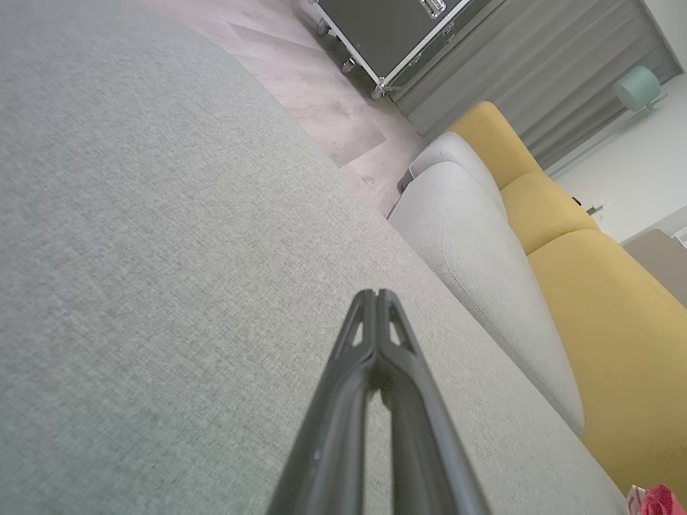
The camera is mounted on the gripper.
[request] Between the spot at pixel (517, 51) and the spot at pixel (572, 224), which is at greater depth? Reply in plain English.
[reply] The spot at pixel (517, 51), I'd say.
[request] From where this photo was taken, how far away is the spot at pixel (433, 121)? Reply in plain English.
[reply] The camera is 3.37m from the spot at pixel (433, 121).
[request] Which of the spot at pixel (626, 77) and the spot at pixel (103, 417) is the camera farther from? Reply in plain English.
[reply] My answer is the spot at pixel (626, 77).
